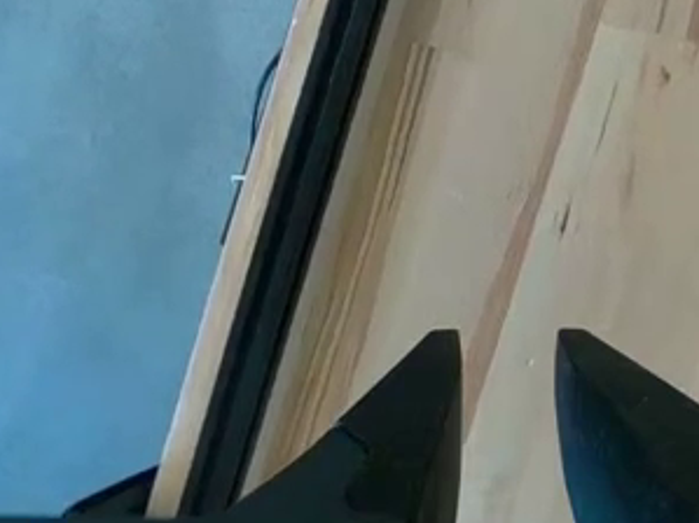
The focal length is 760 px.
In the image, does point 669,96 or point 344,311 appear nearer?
point 669,96

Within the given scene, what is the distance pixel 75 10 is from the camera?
155.7 cm

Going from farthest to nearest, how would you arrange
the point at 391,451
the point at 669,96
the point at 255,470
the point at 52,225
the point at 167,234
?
the point at 52,225 → the point at 167,234 → the point at 255,470 → the point at 669,96 → the point at 391,451

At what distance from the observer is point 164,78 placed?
147.5 centimetres

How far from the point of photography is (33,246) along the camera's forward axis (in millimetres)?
1585

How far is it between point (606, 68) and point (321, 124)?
130 millimetres

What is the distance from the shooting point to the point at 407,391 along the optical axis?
8.4 cm

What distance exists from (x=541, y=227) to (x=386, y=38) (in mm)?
116

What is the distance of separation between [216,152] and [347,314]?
1.12 m

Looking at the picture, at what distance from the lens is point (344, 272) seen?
0.36m

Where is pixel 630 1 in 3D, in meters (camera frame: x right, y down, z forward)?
(0.121, -0.113, 0.311)

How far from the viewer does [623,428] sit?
0.07 m

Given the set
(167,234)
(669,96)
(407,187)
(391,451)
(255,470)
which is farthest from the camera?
(167,234)

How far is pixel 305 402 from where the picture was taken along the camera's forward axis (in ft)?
1.22

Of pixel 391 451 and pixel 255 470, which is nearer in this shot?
pixel 391 451

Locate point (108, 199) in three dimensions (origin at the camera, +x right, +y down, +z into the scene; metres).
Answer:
(-0.455, -0.120, 1.519)

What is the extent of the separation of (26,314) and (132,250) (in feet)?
0.90

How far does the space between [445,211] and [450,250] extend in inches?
0.72

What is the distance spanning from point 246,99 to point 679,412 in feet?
4.55

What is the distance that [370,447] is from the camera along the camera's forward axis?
71 millimetres

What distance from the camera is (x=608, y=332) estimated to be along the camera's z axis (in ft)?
1.03

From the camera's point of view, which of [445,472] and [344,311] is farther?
[344,311]

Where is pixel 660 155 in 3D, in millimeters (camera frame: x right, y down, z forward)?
(132, -45, 306)
